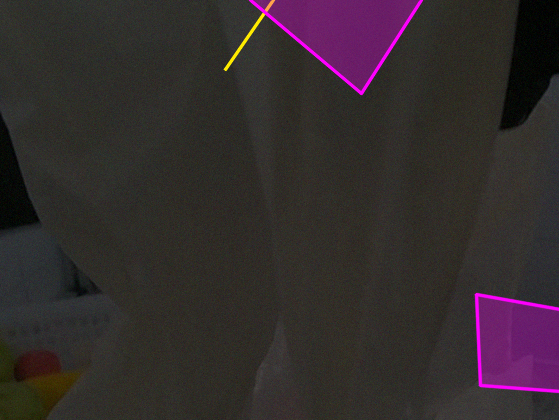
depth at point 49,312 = 0.581 metres
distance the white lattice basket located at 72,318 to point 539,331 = 0.543 metres
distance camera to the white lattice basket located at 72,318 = 0.588 metres
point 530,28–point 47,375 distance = 0.522 metres
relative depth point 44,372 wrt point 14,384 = 0.075 metres
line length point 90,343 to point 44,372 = 0.054 metres
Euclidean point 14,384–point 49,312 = 0.115 metres
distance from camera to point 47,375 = 0.538 metres
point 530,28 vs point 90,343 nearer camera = point 530,28
